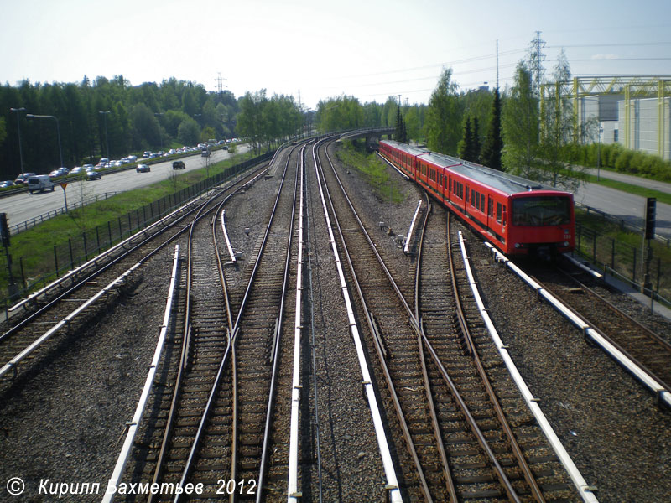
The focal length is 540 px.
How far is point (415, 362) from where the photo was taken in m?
9.94

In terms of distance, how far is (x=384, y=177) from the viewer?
40969 mm

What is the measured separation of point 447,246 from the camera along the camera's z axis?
18.4 m

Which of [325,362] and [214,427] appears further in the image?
[325,362]

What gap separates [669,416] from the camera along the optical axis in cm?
794

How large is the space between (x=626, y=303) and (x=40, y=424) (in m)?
12.2

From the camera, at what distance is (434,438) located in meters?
7.61

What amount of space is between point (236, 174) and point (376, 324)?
3653cm

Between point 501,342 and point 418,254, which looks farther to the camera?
point 418,254

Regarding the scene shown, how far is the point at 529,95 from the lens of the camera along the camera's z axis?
29906 mm

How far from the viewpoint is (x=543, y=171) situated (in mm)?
29578

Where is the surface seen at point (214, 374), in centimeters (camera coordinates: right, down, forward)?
(-220, 223, 979)

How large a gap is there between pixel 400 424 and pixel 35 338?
27.7 ft

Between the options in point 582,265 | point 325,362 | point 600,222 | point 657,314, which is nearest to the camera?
point 325,362

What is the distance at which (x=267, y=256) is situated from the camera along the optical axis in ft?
59.3

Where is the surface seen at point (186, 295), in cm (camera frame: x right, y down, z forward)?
(-392, 116, 1418)

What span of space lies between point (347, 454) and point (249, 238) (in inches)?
575

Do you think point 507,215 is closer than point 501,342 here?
No

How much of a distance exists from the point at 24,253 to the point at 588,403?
24682mm

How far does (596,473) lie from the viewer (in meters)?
6.71

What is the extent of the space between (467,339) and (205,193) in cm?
2847

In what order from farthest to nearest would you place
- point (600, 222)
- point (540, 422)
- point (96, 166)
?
point (96, 166), point (600, 222), point (540, 422)

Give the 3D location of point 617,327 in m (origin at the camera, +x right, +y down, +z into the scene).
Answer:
(5.83, 1.57, 11.13)
